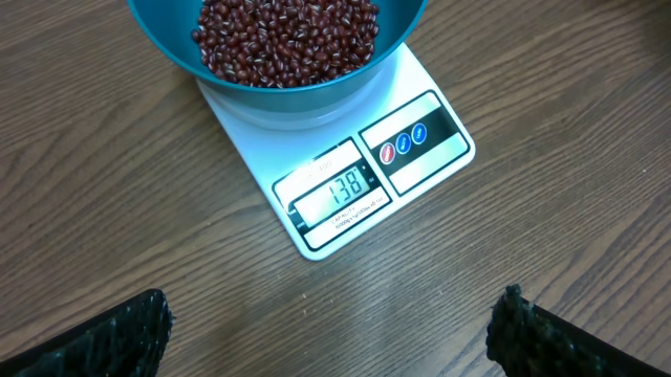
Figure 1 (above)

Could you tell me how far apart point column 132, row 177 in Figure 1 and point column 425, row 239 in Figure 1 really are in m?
~0.223 m
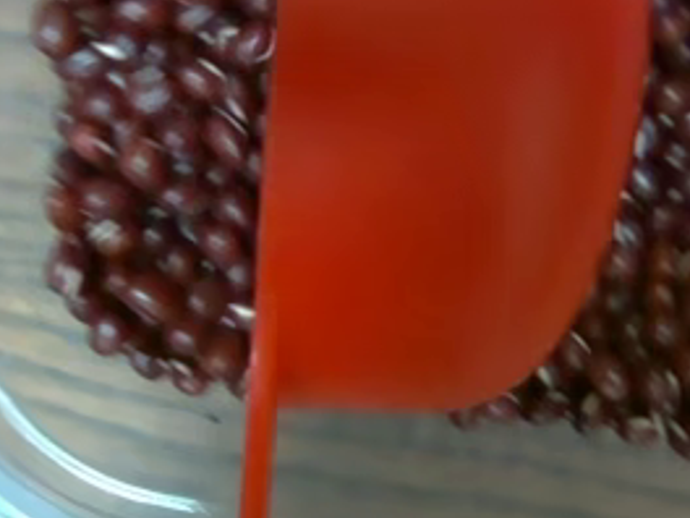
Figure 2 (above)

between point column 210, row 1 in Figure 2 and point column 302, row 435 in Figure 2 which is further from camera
point column 302, row 435 in Figure 2
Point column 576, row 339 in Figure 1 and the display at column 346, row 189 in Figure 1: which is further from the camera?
the display at column 346, row 189 in Figure 1
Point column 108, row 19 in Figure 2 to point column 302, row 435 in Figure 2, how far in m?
~0.087 m
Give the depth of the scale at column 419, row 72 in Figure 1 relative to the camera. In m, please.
~0.256 m
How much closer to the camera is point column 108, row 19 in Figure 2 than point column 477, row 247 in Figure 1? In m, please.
0.133 m
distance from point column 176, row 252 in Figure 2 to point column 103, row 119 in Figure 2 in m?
~0.022 m
